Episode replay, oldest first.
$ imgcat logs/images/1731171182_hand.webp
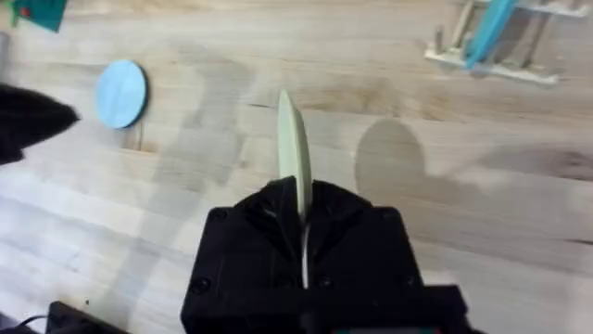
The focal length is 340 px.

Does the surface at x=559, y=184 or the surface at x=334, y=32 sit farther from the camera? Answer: The surface at x=334, y=32, I'd say.
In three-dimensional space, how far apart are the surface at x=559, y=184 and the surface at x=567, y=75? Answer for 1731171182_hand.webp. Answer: Somewhere around 10.8 cm.
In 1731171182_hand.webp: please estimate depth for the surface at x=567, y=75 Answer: Depth: 33.4 cm.
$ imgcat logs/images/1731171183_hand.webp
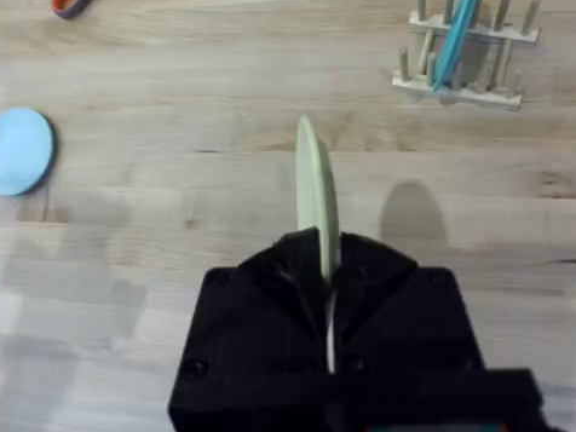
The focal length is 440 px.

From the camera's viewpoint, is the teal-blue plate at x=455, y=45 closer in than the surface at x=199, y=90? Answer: yep
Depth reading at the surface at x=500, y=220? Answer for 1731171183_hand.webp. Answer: 41.0 cm from the camera.
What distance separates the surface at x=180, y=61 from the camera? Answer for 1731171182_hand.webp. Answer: Maybe 52.8 cm.
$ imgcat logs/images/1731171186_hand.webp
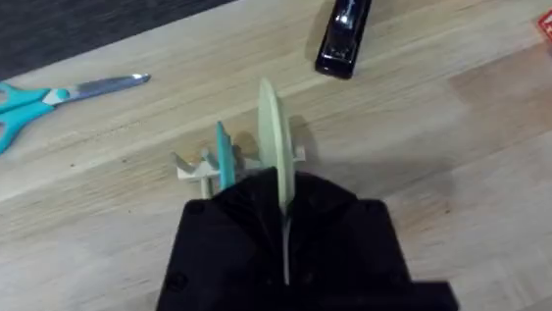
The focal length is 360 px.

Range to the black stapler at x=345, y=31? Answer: Roughly 33.9 cm.
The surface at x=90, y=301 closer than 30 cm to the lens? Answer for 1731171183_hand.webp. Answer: nope
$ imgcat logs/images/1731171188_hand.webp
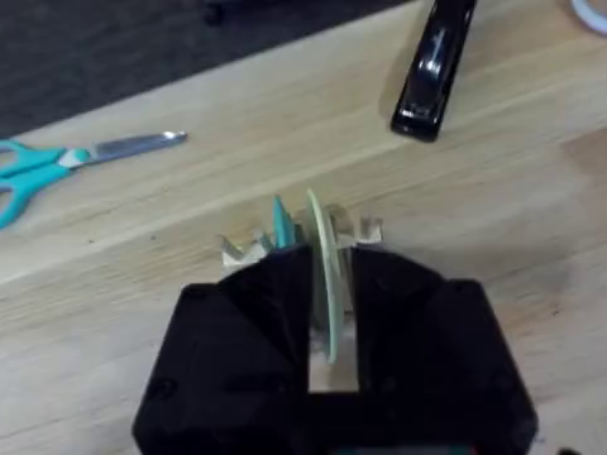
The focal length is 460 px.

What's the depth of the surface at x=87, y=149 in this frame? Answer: The surface at x=87, y=149 sits about 41.3 cm away.
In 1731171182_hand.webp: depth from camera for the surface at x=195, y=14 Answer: Somewhere near 52.0 cm.
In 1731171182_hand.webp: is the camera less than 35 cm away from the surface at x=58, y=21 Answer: nope
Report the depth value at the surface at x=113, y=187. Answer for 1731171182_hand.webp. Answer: I'd say 57.0 cm.
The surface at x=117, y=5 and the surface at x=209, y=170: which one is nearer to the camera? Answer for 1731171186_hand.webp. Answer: The surface at x=209, y=170 is closer.
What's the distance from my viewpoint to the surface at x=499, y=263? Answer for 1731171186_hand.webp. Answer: I'd say 33.4 cm.
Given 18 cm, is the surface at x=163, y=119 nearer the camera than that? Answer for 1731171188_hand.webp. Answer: nope
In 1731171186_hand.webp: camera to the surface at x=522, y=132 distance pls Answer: Close to 36.6 cm.
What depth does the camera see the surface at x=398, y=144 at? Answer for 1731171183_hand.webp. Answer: Looks like 45.0 cm.
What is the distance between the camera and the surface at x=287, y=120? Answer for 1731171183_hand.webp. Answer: About 49.2 cm from the camera.
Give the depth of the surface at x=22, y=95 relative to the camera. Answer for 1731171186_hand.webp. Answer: Somewhere near 38.0 cm.
